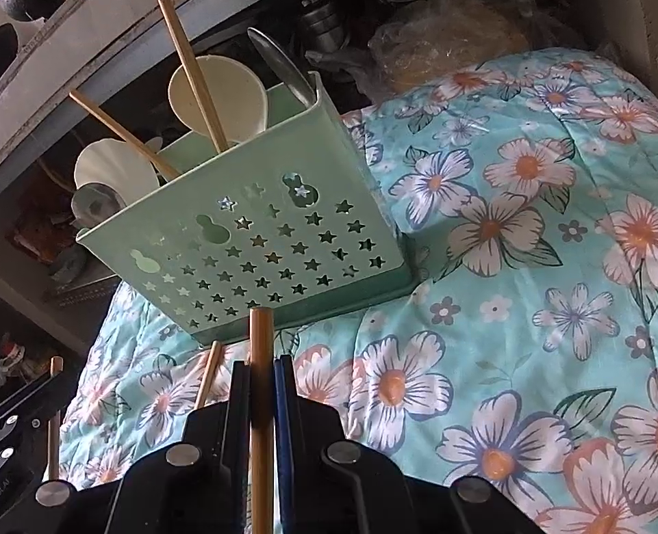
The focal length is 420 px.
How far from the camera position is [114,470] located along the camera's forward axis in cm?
28.4

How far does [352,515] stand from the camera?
0.069 meters

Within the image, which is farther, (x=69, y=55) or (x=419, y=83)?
(x=419, y=83)

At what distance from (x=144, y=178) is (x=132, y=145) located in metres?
0.031

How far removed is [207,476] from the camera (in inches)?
2.93

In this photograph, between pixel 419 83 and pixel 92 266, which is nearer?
pixel 419 83

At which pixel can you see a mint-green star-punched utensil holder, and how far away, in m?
(263, 236), 0.247 m

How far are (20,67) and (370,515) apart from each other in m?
0.514

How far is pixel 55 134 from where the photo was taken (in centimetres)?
46.1

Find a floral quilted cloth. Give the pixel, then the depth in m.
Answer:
(605, 297), 0.190 m

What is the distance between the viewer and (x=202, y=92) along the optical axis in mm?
174

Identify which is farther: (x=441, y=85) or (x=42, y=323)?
(x=42, y=323)

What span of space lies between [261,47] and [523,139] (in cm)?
21.0

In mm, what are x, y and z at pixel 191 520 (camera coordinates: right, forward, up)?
(-24, 65, -47)

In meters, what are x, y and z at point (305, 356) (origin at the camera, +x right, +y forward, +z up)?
(-0.015, 0.275, -0.059)

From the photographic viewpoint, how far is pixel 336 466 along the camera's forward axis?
7.6cm

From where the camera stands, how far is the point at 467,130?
1.095ft

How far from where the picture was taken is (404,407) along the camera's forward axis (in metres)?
0.218

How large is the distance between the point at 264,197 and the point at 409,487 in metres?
0.179
